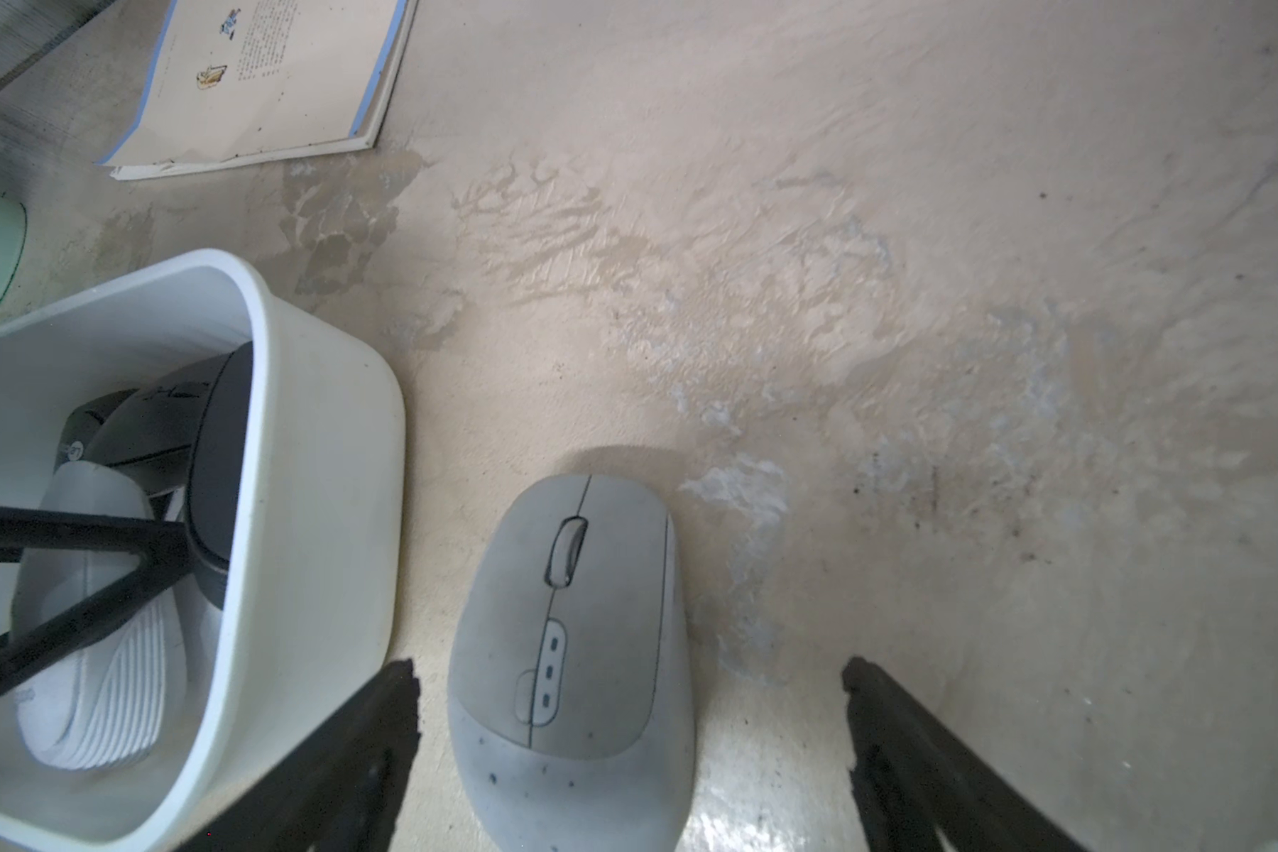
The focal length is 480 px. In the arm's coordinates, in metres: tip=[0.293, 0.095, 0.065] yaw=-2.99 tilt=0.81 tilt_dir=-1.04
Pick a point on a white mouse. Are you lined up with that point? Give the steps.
White mouse: pixel (569, 664)
Where the gripper would land if lowered straight down: (673, 668)
Gap right in the picture ≈ -0.023 m
Gap up in the picture ≈ 0.001 m
Picture right, in the arm's axes = (cos(yaw), sin(yaw)) = (cos(-2.99), sin(-2.99)) = (-0.989, -0.151)
Picture up, in the arm's axes = (-sin(yaw), cos(yaw)) = (0.151, -0.989)
Move = gap right × picture right + gap up × picture up = -0.023 × (-0.989, -0.151) + 0.001 × (0.151, -0.989) = (0.023, 0.002) m
New position = tip + move = (0.293, 0.095) + (0.023, 0.002) = (0.316, 0.097) m
Distance to move = √(0.023² + 0.002²) = 0.023 m
Lined up (within 0.02 m)? 0.023 ≥ 0.02, so no
